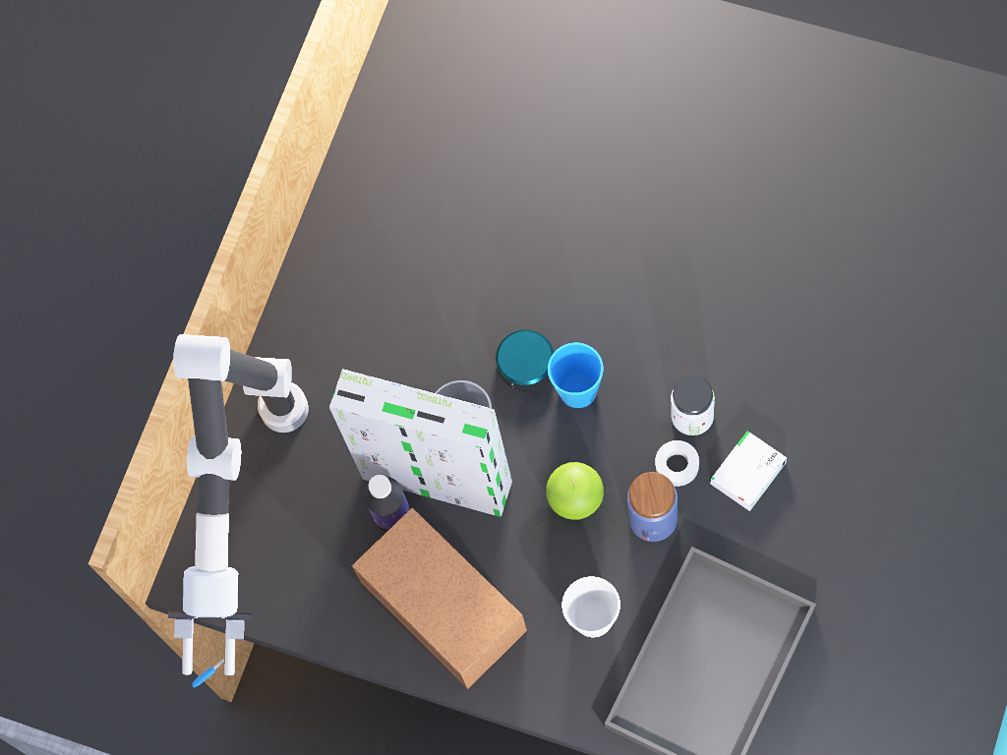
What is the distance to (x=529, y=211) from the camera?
3.327m

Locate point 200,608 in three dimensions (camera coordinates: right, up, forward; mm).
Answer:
(-386, -294, 2834)

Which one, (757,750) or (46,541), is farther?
(46,541)

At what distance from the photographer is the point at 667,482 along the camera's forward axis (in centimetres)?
303.7

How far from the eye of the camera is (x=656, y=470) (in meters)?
3.171

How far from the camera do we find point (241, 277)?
315.9cm

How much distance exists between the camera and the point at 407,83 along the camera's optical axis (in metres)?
3.414

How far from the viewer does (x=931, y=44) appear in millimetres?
4103

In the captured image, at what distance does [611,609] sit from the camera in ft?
10.160

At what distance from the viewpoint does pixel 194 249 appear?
4079 mm

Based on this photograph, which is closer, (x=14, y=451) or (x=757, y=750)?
(x=757, y=750)

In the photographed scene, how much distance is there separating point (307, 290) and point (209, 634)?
0.610 metres

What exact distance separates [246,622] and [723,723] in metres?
0.684

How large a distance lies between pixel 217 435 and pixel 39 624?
1.218 meters

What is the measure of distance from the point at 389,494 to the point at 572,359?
34.2 cm

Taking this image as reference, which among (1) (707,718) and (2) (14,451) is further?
(2) (14,451)

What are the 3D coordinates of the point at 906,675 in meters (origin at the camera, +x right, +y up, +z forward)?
(0.552, -0.409, 3.052)

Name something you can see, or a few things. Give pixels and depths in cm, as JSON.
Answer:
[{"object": "can", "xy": [524, 360], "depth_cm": 321.1}]
